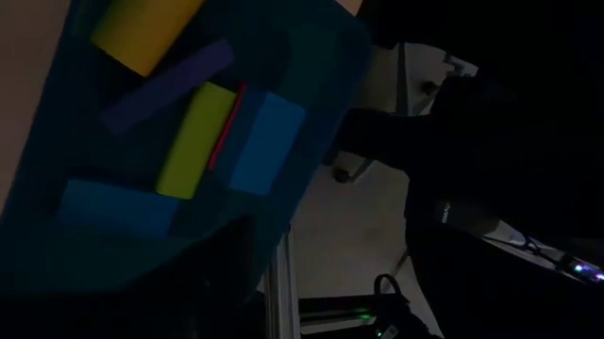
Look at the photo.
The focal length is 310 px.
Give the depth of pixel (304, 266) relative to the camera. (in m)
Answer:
1.384 metres
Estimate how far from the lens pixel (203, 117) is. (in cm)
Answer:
17.5 centimetres
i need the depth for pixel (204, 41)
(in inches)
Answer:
6.8 inches
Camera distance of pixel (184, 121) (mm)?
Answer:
173 millimetres
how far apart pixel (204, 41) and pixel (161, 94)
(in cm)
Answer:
4.4 centimetres
